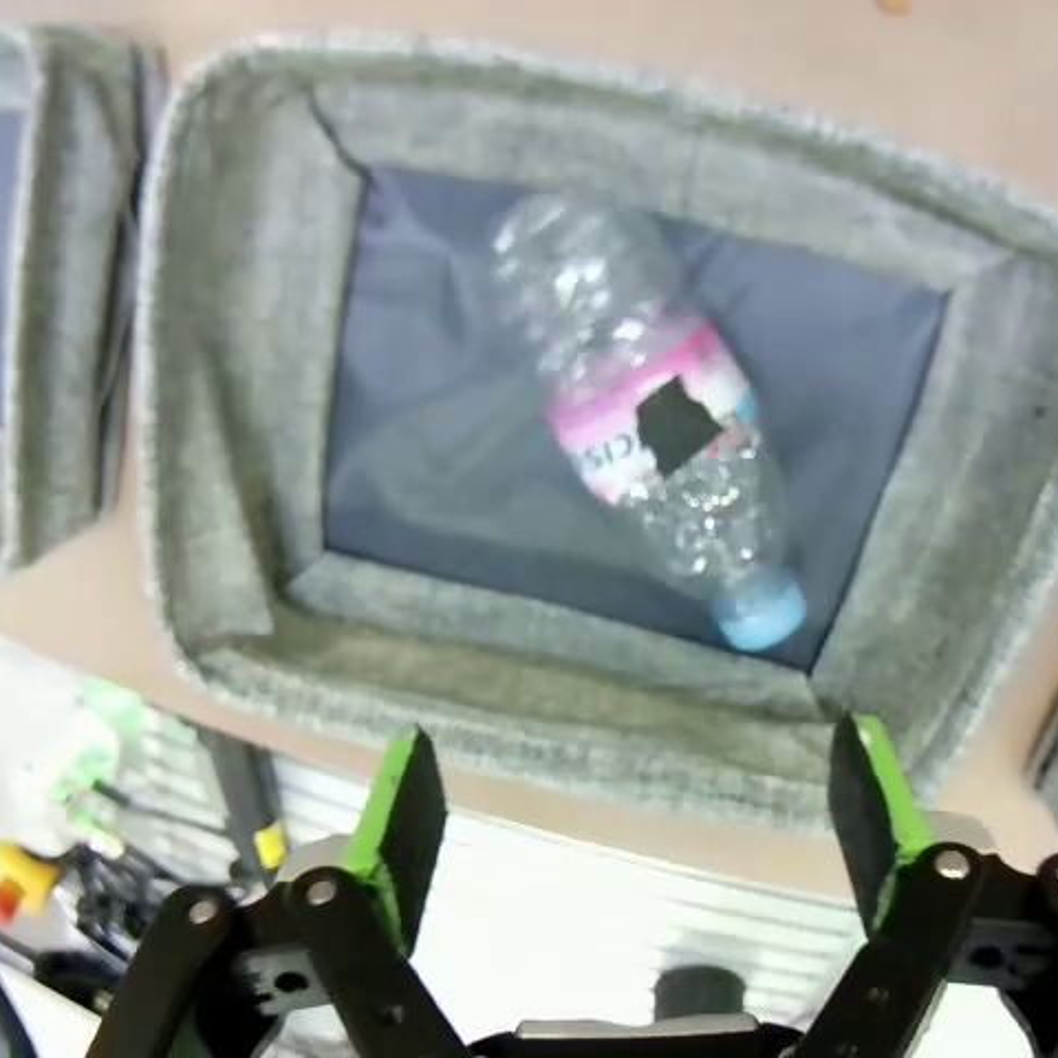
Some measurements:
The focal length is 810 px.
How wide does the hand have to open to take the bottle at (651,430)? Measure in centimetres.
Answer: 6.1
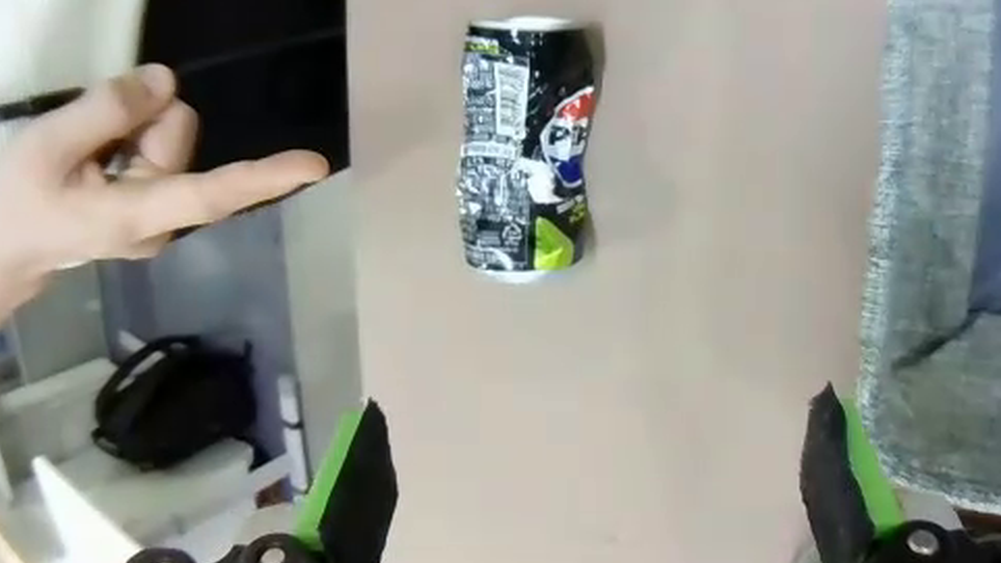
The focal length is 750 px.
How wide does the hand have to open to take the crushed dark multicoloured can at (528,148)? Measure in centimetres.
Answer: 5.5
